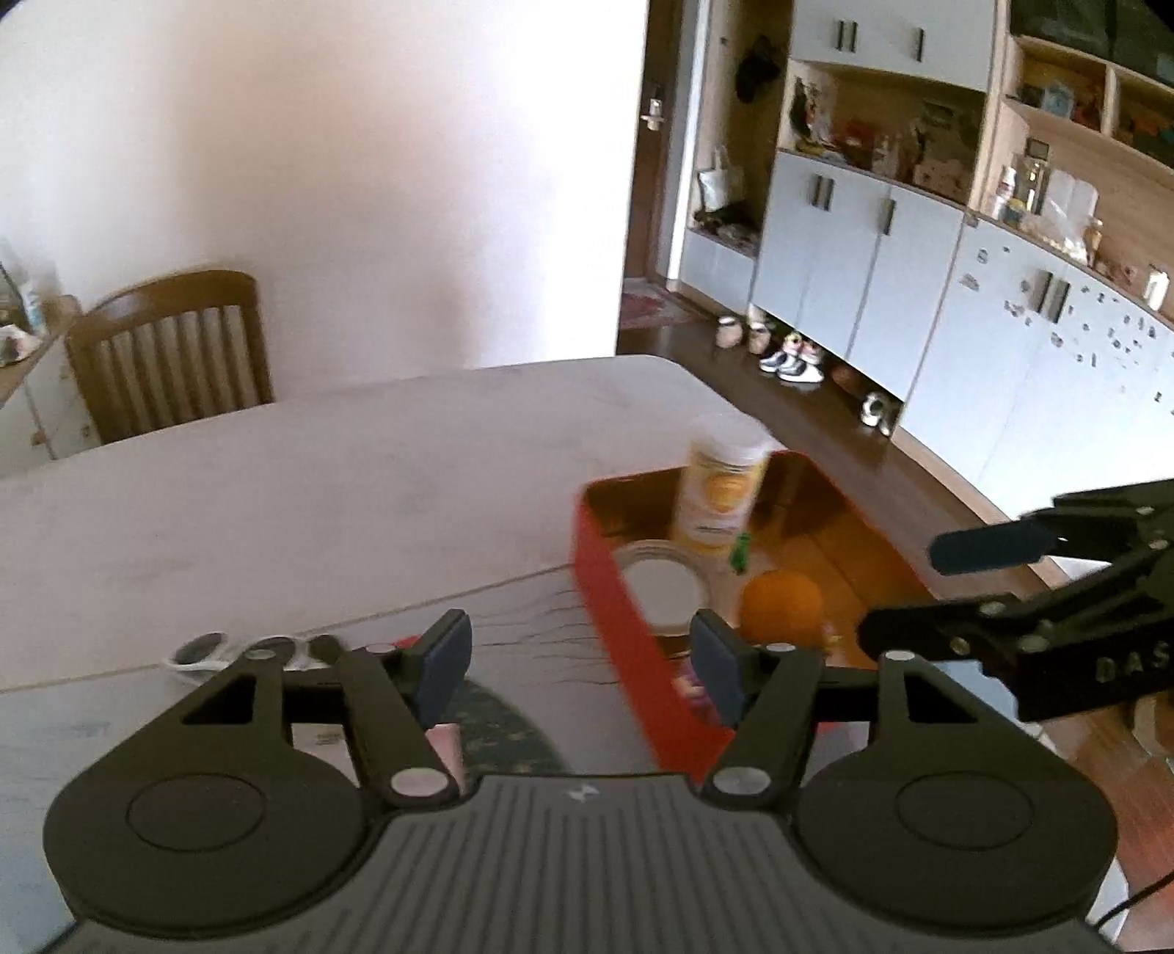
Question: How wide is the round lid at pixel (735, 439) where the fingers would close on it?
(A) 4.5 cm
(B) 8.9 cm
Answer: (A)

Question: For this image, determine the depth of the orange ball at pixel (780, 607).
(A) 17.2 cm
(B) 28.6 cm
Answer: (B)

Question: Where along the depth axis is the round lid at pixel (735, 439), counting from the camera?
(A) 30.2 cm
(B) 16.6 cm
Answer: (A)

